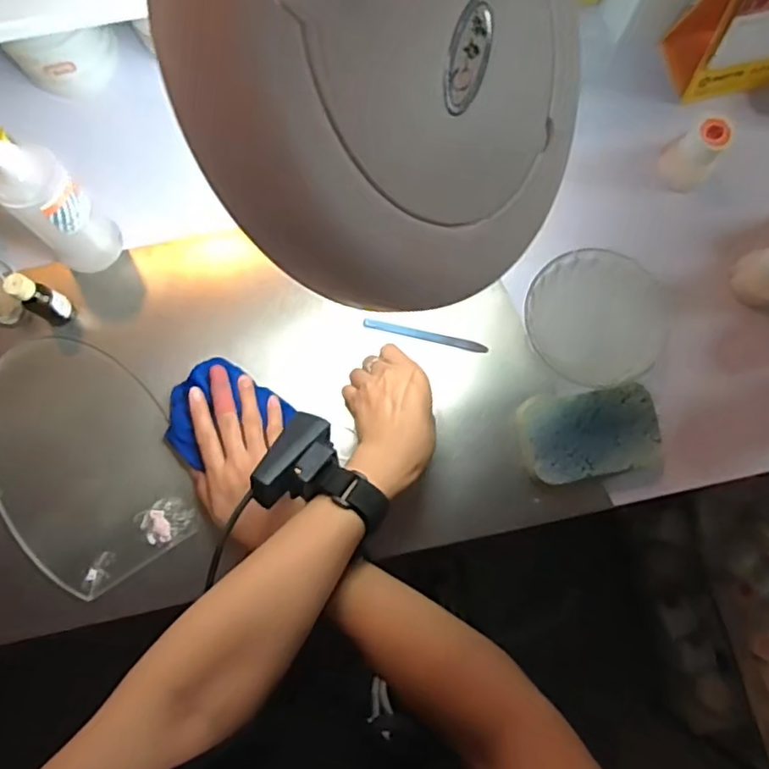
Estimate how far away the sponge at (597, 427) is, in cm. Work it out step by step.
Edge pixels: (519, 444), (658, 419)
Real size ≈ 12.3 cm
Size in pixels = √((658 − 519)² + (444 − 419)²) = 141 px
Focal length ≈ 620 px
Distance from the camera = focal length × real size ÷ size in pixels = 620 × 12.3 ÷ 141 = 54.1 cm
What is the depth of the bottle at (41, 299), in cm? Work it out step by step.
Edge pixels: (2, 277), (73, 318)
Real size ≈ 7.1 cm
Size in pixels = √((73 − 2)² + (318 − 277)²) = 82 px
Distance from the camera = focal length × real size ÷ size in pixels = 620 × 7.1 ÷ 82 = 53.7 cm
